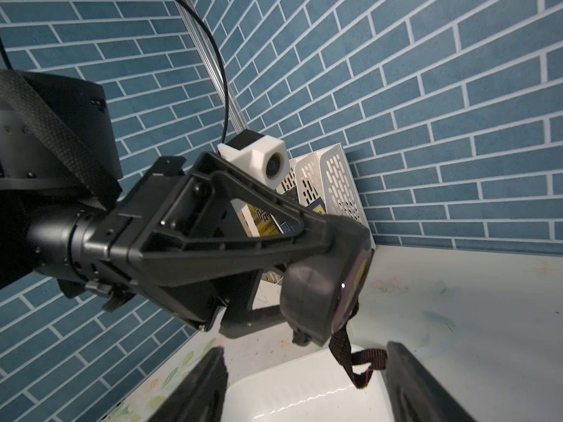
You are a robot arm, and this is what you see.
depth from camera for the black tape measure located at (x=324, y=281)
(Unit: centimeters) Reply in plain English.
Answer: The estimated depth of the black tape measure located at (x=324, y=281) from the camera is 10.7cm.
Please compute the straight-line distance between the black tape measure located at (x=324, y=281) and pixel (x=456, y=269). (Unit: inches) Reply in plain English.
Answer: The distance of the black tape measure located at (x=324, y=281) from pixel (x=456, y=269) is about 18.2in.
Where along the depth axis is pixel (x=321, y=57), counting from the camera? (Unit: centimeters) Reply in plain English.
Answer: Looking through the camera, pixel (x=321, y=57) is about 52.8cm away.
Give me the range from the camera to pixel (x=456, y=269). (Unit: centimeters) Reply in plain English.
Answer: The range from the camera to pixel (x=456, y=269) is 43.1cm.
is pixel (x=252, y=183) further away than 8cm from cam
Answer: Yep
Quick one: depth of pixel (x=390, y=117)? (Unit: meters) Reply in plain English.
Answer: Measured from the camera, pixel (x=390, y=117) is 0.479m away.
